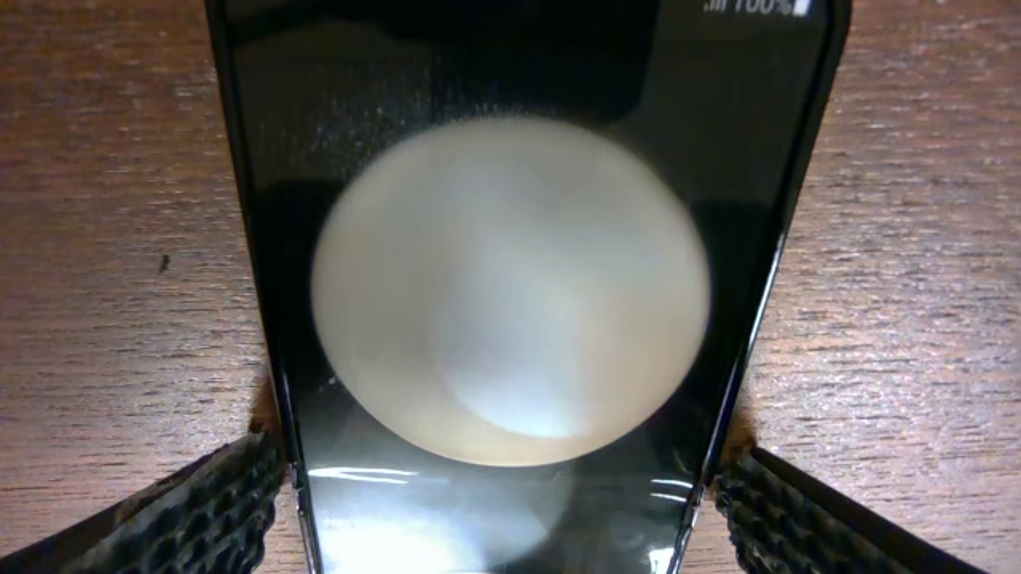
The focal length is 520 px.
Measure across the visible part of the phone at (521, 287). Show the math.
True size ≈ 7.9 cm
Endpoints: (257, 287), (769, 287)
Size in the image = 769 − 257 = 512 px
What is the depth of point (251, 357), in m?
0.087
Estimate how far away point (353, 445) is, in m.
0.092
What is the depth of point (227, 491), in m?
0.079
